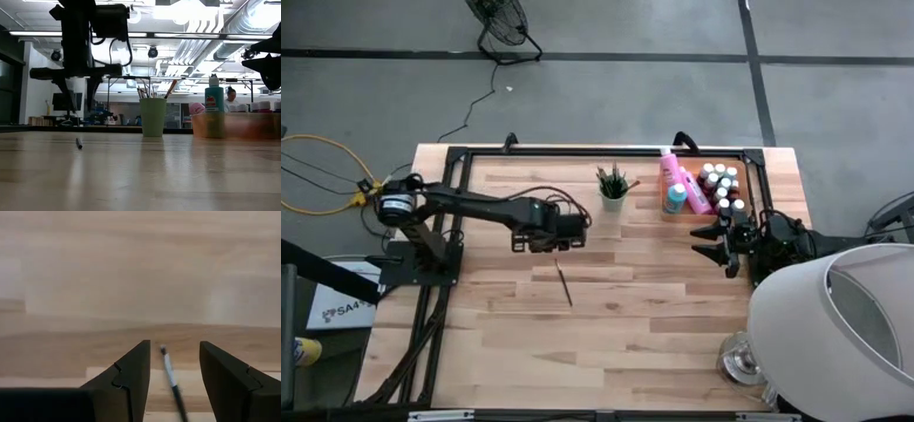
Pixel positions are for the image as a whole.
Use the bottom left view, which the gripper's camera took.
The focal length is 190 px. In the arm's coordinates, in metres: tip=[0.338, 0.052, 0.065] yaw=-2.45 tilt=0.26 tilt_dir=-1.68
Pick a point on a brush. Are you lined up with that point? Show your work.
Brush: pixel (171, 378)
Going straight down, the gripper lands at: (154, 327)
Offset right in the image ~ 0.016 m
Offset up in the image ~ -0.052 m
Image right, in the arm's axes = (cos(yaw), sin(yaw)) = (cos(-2.45), sin(-2.45)) = (-0.770, -0.638)
Image up, in the arm's axes = (-sin(yaw), cos(yaw)) = (0.638, -0.770)
Move = offset right * image right + offset up * image up = 0.016 * (-0.770, -0.638) + (-0.052) * (0.638, -0.770) = (-0.045, 0.030) m
New position = tip + move = (0.338, 0.052) + (-0.045, 0.030) = (0.293, 0.082) m
Distance to move = sqrt((-0.045)**2 + 0.030**2) = 0.054 m
Lined up (within 0.02 m)? 0.054 >= 0.02, so no
